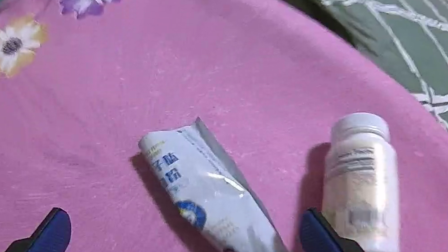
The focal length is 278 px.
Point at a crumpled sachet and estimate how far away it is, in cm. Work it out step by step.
Location: (214, 198)
Edge pixels: (197, 229), (252, 191)
Apparent size = sqrt((252 - 197)**2 + (229 - 191)**2) = 67 px
True size ~ 3.0 cm
Distance = focal length * true size / apparent size = 278 * 3.0 / 67 = 12.4 cm
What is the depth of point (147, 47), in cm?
19.2
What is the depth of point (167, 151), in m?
0.13
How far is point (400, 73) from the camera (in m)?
0.44
